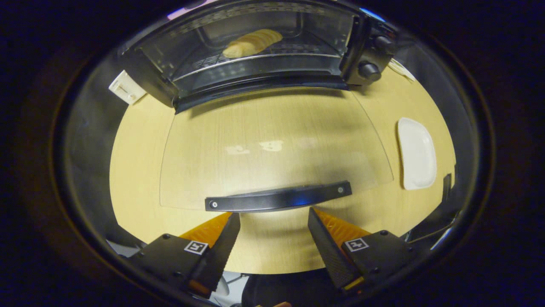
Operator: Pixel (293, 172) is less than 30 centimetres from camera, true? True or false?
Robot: true
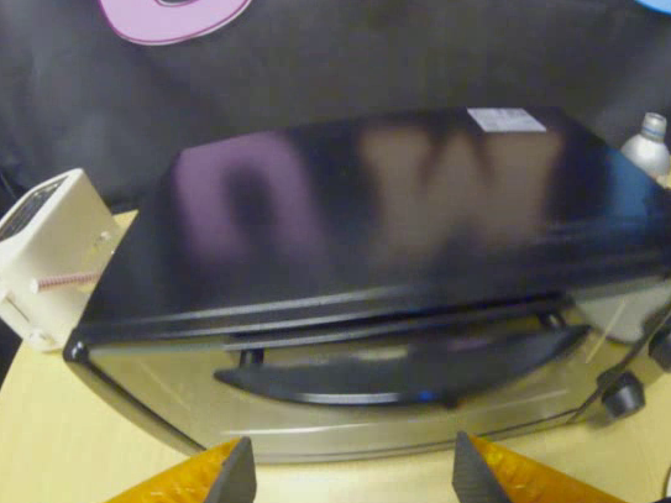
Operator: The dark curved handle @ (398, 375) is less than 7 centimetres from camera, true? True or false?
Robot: false
